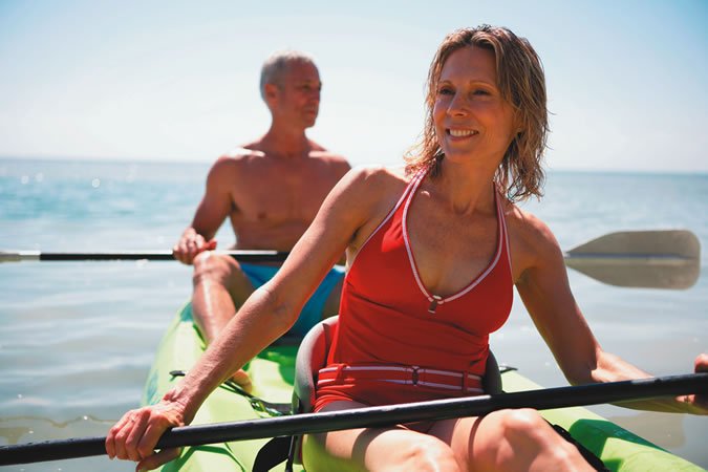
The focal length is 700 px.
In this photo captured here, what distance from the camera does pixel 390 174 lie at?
6.80 ft

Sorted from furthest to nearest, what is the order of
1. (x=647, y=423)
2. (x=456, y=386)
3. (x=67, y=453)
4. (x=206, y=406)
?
(x=647, y=423) → (x=206, y=406) → (x=456, y=386) → (x=67, y=453)

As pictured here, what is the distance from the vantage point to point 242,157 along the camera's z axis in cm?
427

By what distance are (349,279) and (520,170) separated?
2.17 feet

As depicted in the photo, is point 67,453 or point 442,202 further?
point 442,202

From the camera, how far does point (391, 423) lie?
173 cm

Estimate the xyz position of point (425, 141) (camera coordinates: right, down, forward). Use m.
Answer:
(0.22, -0.30, 2.21)

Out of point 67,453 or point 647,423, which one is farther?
point 647,423

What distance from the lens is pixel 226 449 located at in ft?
6.95

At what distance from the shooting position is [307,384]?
198 centimetres

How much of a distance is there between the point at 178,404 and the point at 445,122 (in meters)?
1.04

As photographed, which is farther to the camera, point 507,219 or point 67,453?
point 507,219

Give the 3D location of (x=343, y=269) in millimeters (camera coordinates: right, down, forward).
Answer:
(-62, 195, 4148)

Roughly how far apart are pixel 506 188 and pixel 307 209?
2.15 m

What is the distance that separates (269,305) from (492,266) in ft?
2.09

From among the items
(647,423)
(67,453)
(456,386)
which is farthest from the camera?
(647,423)

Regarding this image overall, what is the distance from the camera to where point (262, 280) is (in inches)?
157

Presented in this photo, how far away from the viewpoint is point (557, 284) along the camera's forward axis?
217 cm

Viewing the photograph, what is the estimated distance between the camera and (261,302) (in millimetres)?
1836

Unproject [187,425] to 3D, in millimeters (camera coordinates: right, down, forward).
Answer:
(-400, 454, 1687)

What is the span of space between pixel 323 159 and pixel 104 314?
128 inches

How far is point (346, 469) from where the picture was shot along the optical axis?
1727mm

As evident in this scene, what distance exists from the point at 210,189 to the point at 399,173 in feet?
7.67
